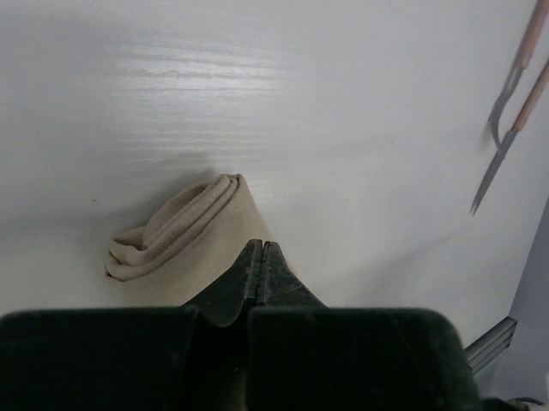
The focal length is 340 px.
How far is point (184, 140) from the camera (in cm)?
17.4
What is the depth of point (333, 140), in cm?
23.7
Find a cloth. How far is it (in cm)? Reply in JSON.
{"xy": [163, 261], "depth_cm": 17.6}
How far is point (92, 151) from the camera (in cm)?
15.0
